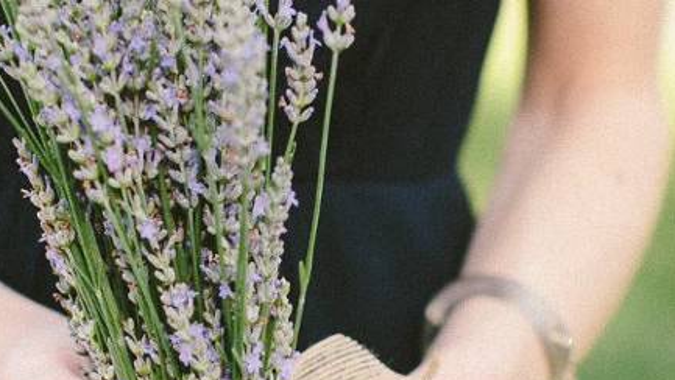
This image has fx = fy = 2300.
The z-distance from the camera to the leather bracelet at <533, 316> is 1012 millimeters.
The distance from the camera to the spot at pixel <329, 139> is 1029 millimeters.
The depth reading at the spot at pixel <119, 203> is 783 millimeters.
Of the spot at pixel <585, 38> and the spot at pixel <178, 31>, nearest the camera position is the spot at pixel <178, 31>.
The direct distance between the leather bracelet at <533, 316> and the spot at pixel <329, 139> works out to 121 millimeters.
